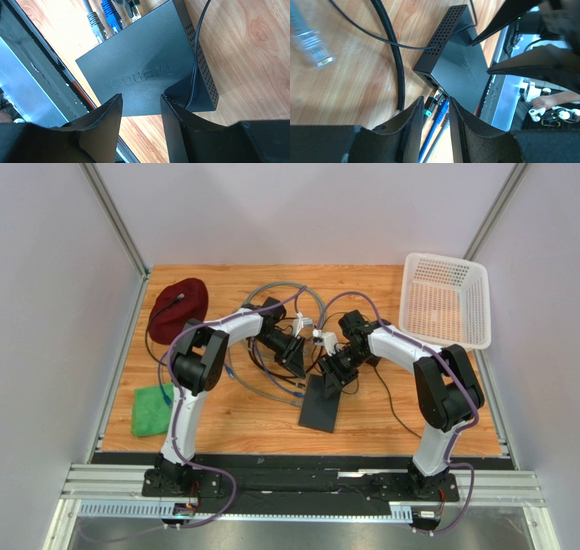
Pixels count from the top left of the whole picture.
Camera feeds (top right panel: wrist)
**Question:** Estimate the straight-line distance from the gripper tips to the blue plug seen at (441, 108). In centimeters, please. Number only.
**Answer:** 4.6

